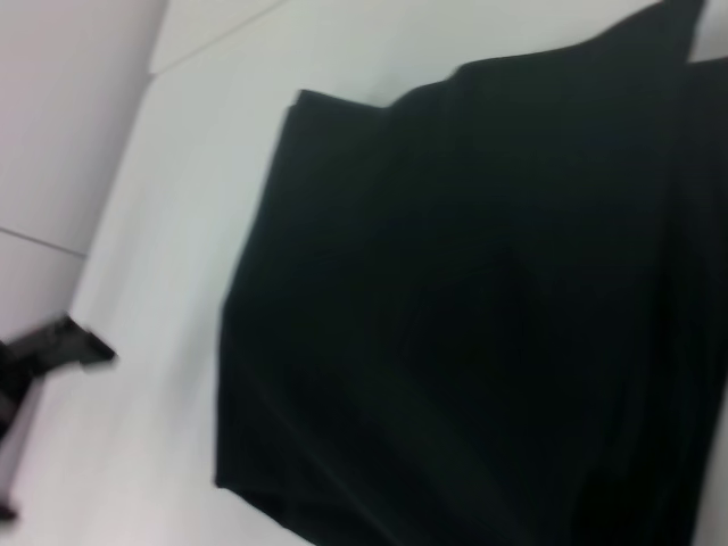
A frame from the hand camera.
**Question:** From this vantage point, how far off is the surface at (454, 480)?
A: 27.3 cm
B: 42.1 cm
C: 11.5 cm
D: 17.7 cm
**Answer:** A

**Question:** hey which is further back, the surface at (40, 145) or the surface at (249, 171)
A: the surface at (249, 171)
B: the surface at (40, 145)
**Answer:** B

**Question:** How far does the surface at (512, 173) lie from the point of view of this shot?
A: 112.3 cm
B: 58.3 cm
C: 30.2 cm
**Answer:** C

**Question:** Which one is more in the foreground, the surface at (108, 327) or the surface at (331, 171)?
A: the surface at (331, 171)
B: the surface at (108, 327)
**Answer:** A

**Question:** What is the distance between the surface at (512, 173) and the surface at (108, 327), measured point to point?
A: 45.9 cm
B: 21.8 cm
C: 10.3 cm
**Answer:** A

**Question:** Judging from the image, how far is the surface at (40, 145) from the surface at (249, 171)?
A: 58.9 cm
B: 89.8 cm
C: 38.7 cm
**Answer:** C

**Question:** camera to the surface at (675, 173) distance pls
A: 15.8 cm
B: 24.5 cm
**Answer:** B

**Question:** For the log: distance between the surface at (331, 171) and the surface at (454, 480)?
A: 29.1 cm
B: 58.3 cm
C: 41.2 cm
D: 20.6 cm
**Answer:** D

